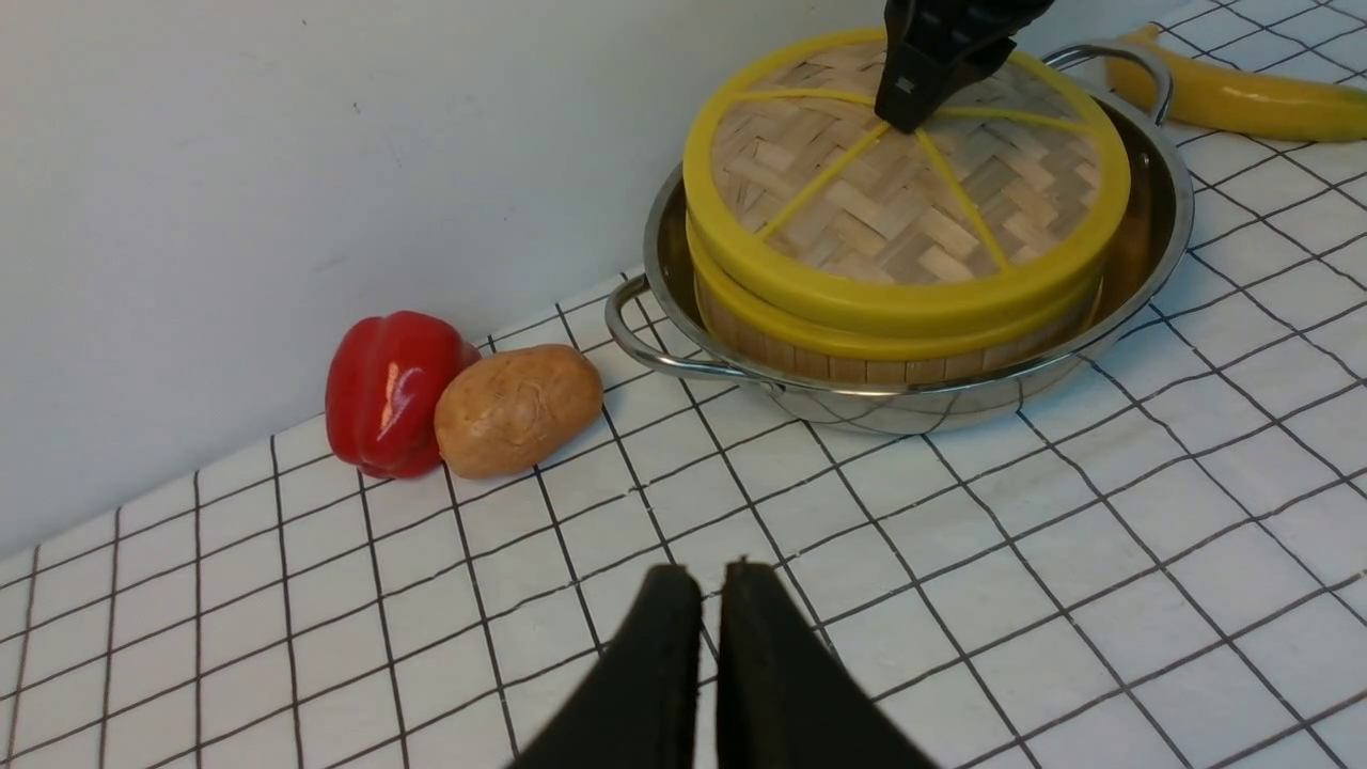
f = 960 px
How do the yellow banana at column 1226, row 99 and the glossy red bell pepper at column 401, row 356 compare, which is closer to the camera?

the glossy red bell pepper

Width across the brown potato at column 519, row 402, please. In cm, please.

6.1 centimetres

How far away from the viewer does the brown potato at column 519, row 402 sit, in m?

0.487 metres

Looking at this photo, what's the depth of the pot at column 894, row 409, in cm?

44.7 centimetres

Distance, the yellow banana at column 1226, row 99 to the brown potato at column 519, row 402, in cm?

46.1 centimetres

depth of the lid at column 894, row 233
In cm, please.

44.9 centimetres

